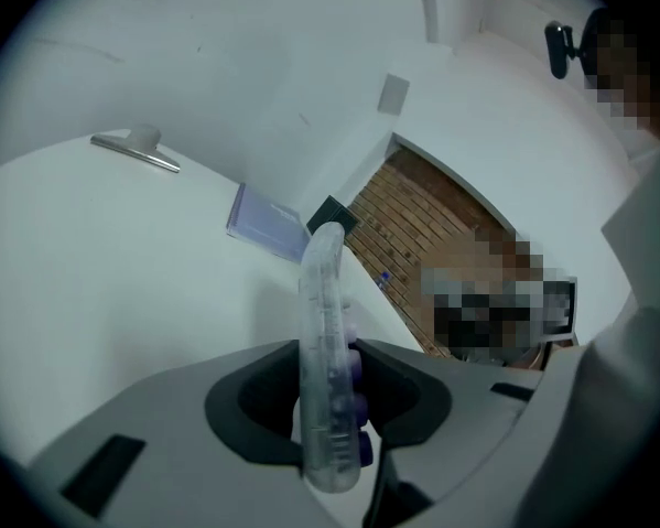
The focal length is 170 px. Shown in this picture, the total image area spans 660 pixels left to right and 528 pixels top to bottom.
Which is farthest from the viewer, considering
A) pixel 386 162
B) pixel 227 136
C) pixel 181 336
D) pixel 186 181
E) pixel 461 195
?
pixel 386 162

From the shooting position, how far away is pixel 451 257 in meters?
0.96

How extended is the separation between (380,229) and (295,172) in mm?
678

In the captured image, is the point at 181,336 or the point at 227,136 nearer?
the point at 181,336

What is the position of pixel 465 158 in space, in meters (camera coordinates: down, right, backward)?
(-0.634, 0.823, -0.742)

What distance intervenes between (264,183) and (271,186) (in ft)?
0.17

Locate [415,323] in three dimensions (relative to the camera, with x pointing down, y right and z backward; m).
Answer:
(0.422, 0.606, -1.075)

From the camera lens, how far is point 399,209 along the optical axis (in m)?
1.08

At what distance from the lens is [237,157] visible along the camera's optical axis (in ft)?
1.86

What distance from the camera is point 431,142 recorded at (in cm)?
80.9

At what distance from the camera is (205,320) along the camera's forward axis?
0.446 ft

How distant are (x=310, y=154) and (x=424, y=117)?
2.673 feet

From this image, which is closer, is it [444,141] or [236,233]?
[236,233]

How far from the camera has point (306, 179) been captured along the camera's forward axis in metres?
0.96

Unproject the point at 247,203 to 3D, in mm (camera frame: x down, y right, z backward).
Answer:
(-135, -184, -335)

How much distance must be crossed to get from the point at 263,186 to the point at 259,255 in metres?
0.68

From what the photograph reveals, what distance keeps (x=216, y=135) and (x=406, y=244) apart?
117.7 cm

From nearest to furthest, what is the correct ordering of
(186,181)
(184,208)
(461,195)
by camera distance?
(184,208)
(186,181)
(461,195)

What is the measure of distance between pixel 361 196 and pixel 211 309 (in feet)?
4.00

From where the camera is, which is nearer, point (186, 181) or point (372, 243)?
point (186, 181)

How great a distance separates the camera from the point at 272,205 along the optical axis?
17.43 inches

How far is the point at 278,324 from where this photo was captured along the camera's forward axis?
200 mm

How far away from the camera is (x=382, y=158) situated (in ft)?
3.46
